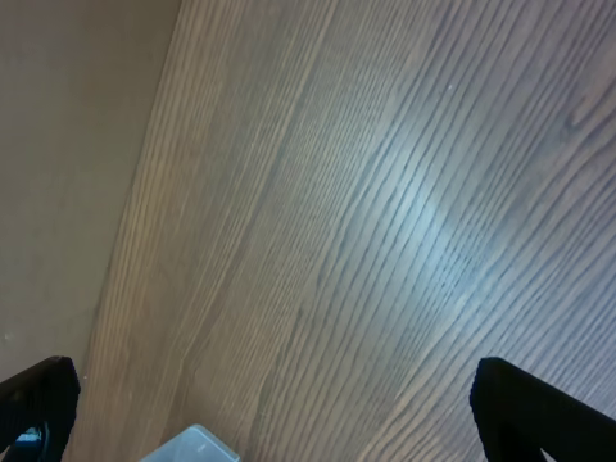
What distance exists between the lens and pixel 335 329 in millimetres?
413

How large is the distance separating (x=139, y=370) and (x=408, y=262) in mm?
384

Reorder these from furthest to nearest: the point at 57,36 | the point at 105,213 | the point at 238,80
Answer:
1. the point at 105,213
2. the point at 238,80
3. the point at 57,36

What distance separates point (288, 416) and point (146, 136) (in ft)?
1.160

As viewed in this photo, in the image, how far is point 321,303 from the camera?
1.361 ft

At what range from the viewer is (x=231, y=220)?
442mm

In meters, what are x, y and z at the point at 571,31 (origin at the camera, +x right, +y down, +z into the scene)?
(0.183, -0.139, 0.306)

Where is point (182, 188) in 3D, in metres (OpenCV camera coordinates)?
(-0.142, -0.049, 0.461)

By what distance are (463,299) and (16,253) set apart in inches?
16.68

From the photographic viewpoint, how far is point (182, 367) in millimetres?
503

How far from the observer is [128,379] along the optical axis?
546mm

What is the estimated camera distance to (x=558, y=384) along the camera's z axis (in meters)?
0.344

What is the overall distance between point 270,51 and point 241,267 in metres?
0.220

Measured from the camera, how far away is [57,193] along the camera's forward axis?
39.9cm

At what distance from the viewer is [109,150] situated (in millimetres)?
437

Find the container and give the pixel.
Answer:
[193,445]

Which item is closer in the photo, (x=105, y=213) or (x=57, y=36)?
(x=57, y=36)
